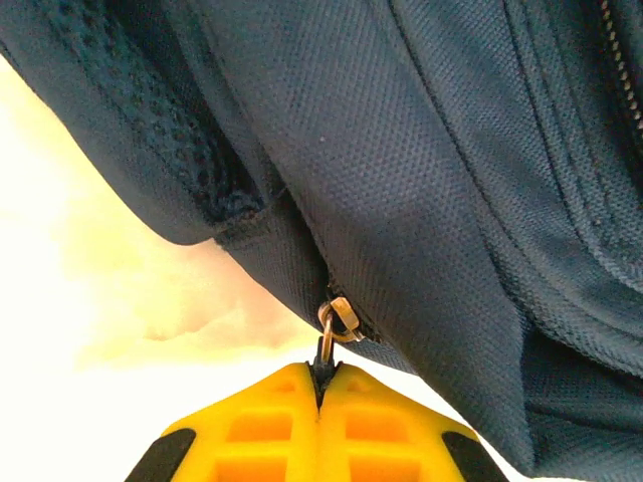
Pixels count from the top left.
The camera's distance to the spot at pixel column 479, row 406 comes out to 7.5 centimeters.
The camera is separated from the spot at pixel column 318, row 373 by 8.6 centimeters.
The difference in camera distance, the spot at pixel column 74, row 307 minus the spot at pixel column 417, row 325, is 3.6 centimeters.
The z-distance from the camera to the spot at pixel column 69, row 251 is 11.2 centimeters.
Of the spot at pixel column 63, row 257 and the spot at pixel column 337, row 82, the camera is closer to the spot at pixel column 337, row 82.
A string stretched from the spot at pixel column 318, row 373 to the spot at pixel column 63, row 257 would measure 8.1 centimeters.
